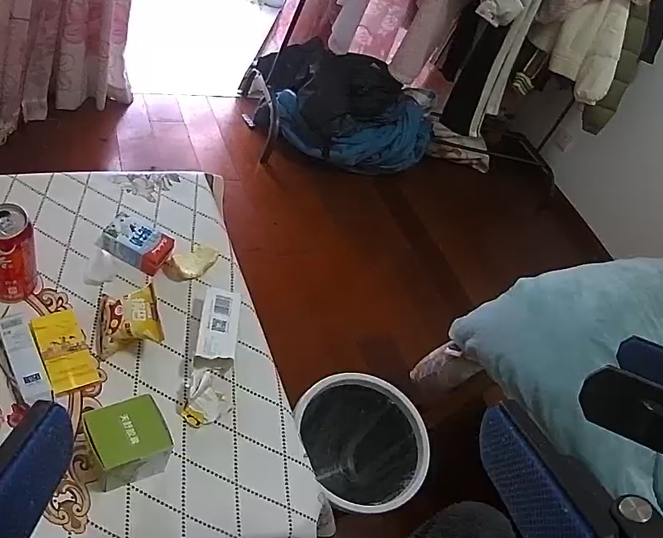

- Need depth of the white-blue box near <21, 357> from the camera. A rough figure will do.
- 0.4 m
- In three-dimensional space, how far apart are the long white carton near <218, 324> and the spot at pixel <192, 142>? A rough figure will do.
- 1.1 m
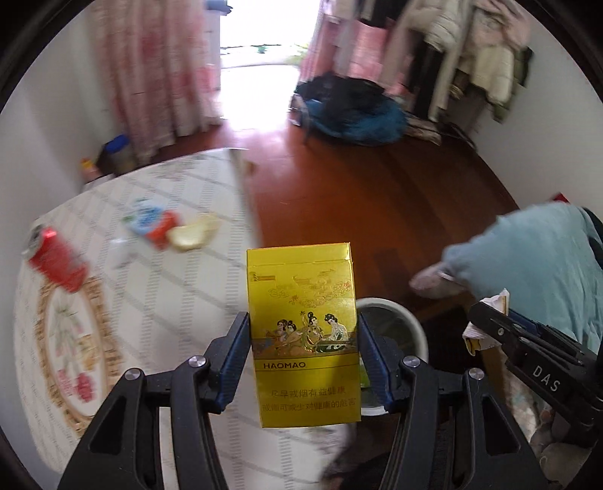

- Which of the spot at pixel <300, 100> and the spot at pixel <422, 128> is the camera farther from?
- The spot at pixel <422, 128>
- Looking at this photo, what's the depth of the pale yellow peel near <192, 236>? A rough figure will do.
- 0.3 m
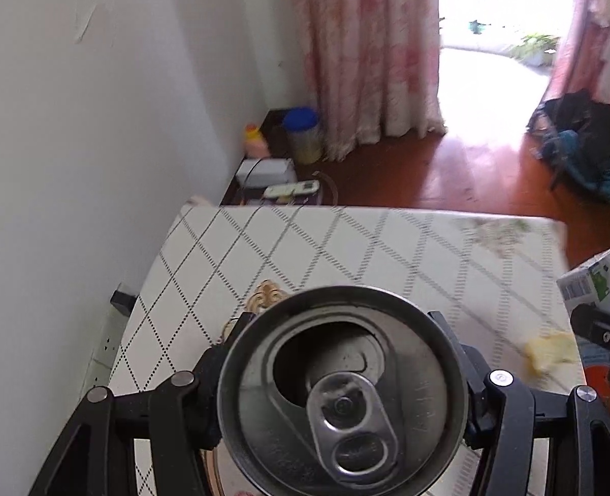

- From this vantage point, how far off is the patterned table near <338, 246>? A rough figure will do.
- 0.4 m
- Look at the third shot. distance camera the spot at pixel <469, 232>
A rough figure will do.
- 0.4 m
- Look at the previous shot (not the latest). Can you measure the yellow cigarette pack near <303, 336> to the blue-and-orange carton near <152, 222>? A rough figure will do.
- 0.3 m
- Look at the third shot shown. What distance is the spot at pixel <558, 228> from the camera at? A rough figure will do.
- 0.4 m
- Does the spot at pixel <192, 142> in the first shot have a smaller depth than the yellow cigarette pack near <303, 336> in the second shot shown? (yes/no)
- No
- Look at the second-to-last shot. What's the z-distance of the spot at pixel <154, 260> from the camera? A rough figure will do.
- 0.3 m
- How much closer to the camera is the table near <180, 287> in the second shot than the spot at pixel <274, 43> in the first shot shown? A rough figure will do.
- 1.3 m
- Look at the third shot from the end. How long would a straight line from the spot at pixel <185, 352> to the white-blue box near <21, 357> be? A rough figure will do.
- 0.2 m
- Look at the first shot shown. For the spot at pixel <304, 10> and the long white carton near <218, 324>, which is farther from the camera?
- The spot at pixel <304, 10>
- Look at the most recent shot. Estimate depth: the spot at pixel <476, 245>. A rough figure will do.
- 0.3 m
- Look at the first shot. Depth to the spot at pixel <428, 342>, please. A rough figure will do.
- 1.3 m
